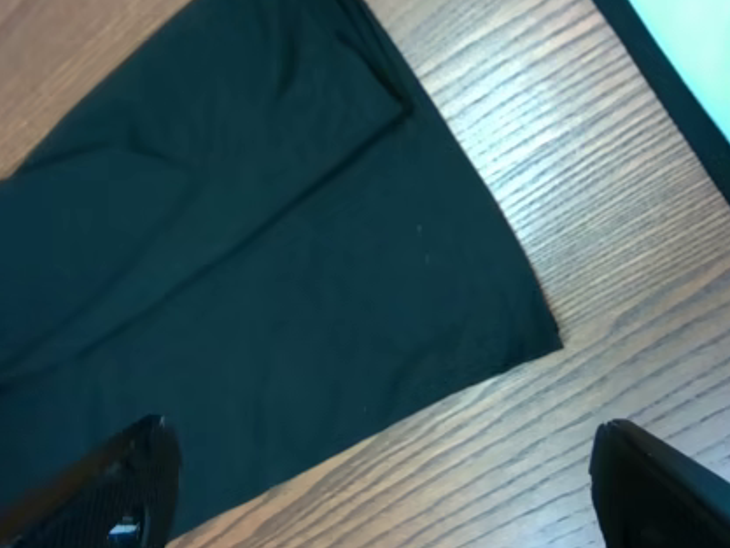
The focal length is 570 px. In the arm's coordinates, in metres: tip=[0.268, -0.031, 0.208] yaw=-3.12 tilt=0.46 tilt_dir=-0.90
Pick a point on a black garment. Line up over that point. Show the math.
Black garment: pixel (238, 268)
Spot straight below the gripper: (502, 280)
Gap right in the image ≈ -0.161 m
Gap up in the image ≈ -0.002 m
Image right, in the arm's axes = (cos(yaw), sin(yaw)) = (cos(-3.12), sin(-3.12)) = (-1.000, -0.022)
Image up, in the arm's axes = (-sin(yaw), cos(yaw)) = (0.022, -1.000)
Move = gap right × image right + gap up × image up = -0.161 × (-1.000, -0.022) + (-0.002) × (0.022, -1.000) = (0.161, 0.006) m
New position = tip + move = (0.268, -0.031) + (0.161, 0.006) = (0.429, -0.025) m
Distance to move = √(0.161² + 0.006²) = 0.161 m
Lined up before the move (within 0.02 m)? 0.161 ≥ 0.02, so no
